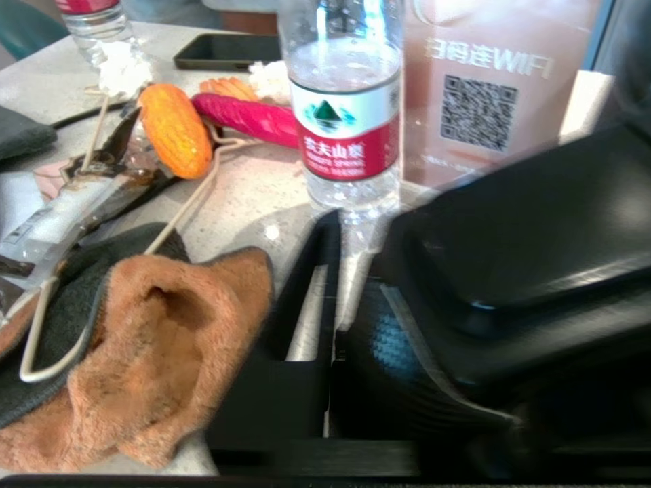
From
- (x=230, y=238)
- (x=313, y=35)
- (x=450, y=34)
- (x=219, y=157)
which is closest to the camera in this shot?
(x=313, y=35)

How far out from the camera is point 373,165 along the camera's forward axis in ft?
0.882

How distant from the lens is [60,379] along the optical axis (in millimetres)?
234

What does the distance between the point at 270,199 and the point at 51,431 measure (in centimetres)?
20.6

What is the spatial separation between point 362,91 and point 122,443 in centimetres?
21.5

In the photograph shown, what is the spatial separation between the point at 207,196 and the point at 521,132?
24.3 centimetres

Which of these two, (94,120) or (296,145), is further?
(94,120)

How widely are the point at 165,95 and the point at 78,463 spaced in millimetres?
302

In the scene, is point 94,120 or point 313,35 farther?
point 94,120

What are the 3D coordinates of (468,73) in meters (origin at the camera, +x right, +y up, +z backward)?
(0.089, 0.105, -0.266)

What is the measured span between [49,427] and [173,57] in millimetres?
454

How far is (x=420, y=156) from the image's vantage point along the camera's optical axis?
0.329 metres

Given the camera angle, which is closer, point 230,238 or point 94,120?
point 230,238

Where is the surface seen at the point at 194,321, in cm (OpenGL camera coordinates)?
(-7.4, -4.5, -26.3)

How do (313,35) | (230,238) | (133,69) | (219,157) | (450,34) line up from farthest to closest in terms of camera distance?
(133,69) → (219,157) → (230,238) → (450,34) → (313,35)

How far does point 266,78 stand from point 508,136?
28.5 cm

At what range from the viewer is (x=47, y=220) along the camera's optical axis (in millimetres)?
282

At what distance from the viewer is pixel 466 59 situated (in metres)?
0.261

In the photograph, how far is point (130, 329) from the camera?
0.758ft

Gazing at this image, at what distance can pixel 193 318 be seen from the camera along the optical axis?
10.36 inches

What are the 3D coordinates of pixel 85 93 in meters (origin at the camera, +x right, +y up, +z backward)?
(-0.268, 0.171, -0.531)

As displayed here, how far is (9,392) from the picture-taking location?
0.784 ft

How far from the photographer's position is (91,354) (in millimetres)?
227
